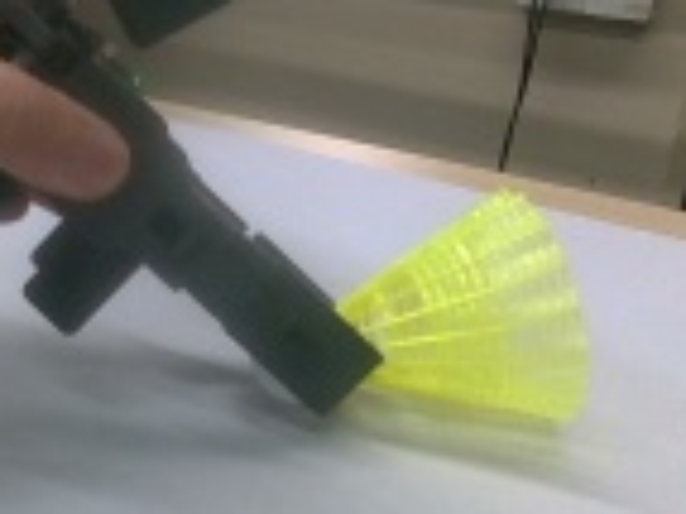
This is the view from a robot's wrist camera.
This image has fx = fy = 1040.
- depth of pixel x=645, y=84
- ~145.0 centimetres
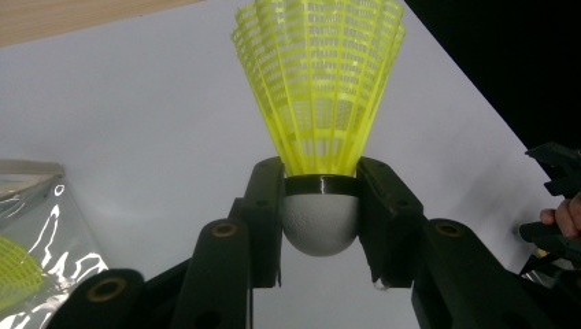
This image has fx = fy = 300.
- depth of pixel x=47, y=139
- ~24.8 centimetres
